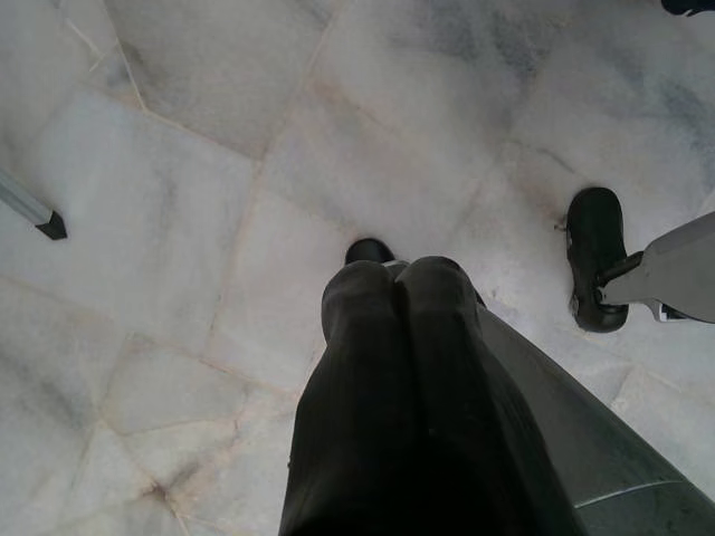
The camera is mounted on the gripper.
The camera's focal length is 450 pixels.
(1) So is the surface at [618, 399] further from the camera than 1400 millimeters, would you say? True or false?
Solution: false
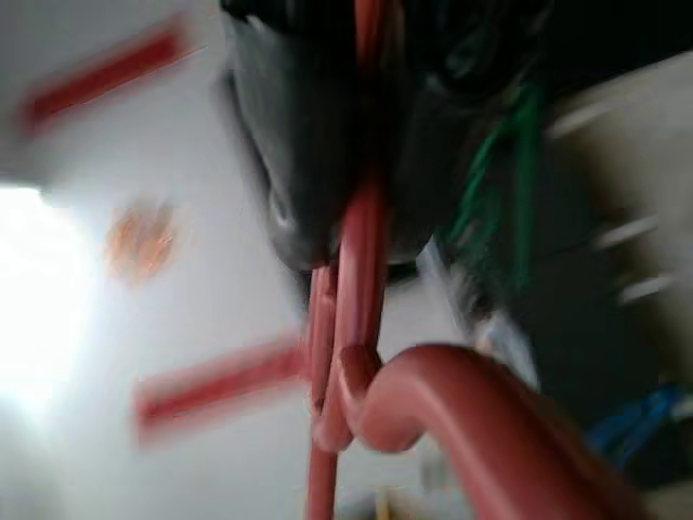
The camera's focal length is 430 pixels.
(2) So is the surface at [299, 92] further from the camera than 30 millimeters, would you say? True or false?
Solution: true
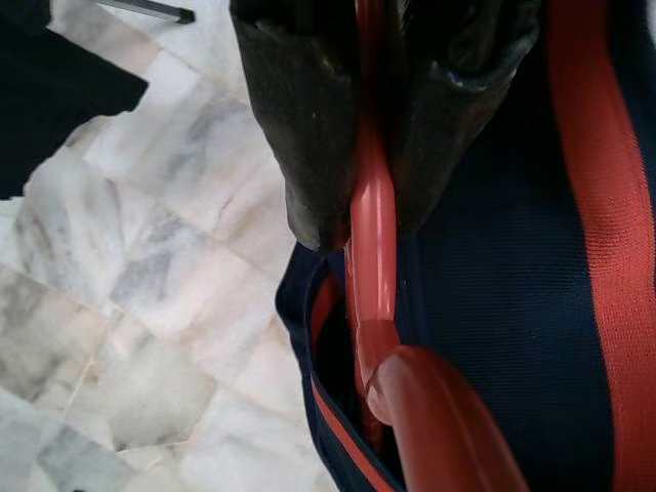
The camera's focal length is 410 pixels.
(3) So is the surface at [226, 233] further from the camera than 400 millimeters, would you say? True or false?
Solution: true
